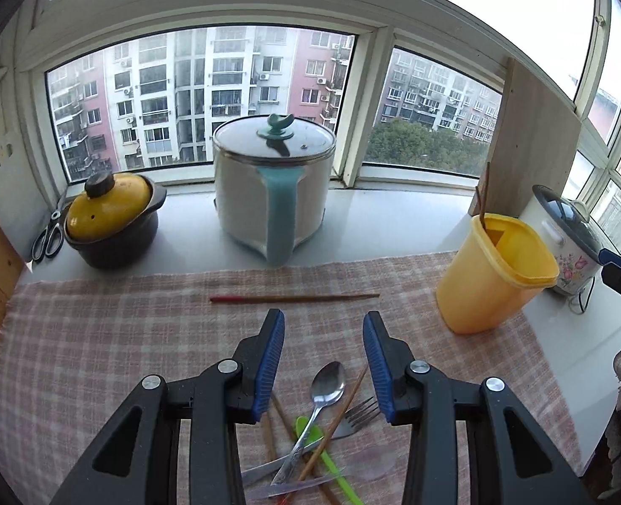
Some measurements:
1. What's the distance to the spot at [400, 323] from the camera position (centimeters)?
31.6cm
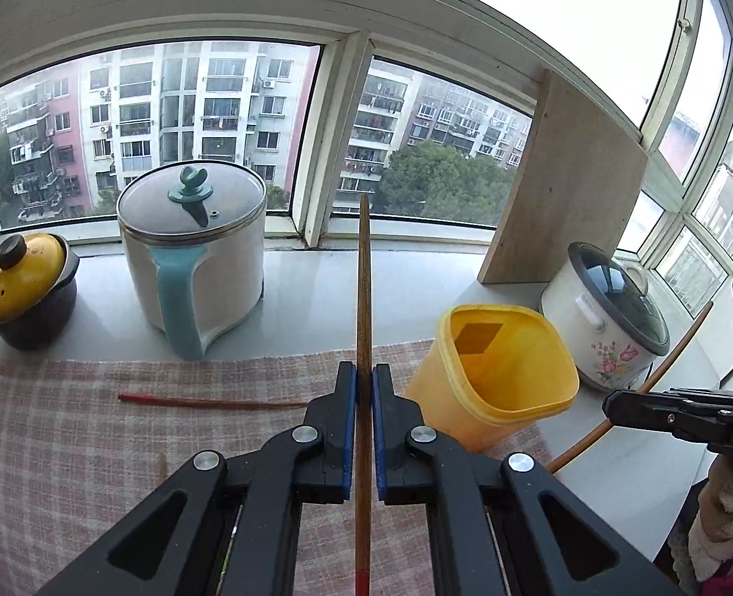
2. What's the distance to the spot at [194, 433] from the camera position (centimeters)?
25.7cm
